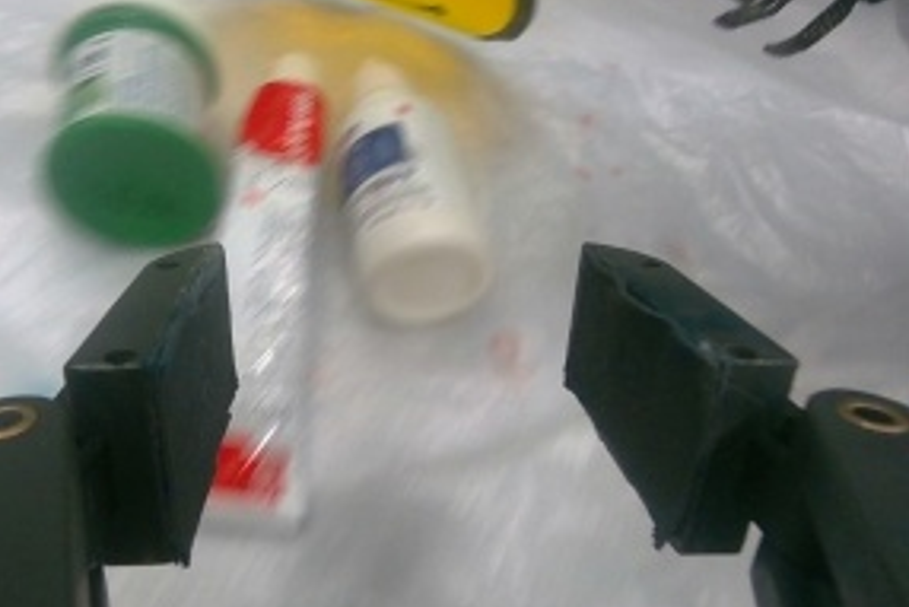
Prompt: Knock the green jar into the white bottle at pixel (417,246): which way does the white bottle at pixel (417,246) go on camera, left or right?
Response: Right.

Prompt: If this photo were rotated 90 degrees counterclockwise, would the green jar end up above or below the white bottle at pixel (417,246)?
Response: Below.

